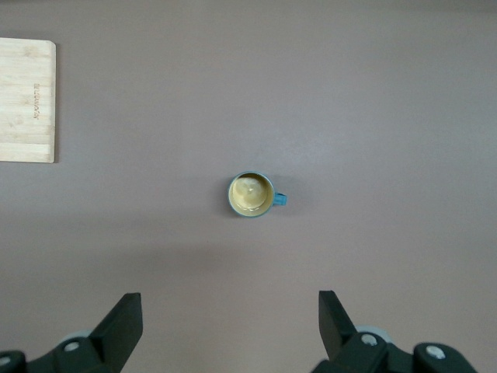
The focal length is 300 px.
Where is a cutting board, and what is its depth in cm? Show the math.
Location: (26, 60)
Endpoints: (27, 40), (27, 161)
Size in the image = 161 - 40 = 121 px
True size: about 23.7 cm
Distance = focal length * true size / size in the image = 300 * 23.7 / 121 = 58.8 cm
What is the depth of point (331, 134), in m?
0.618
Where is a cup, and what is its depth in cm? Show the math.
Location: (252, 194)
Endpoints: (234, 177), (268, 211)
Size in the image = sqrt((268 - 234)^2 + (211 - 177)^2) = 48 px
True size: about 9.9 cm
Distance = focal length * true size / size in the image = 300 * 9.9 / 48 = 61.9 cm
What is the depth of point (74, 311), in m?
0.623
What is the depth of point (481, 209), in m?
0.631
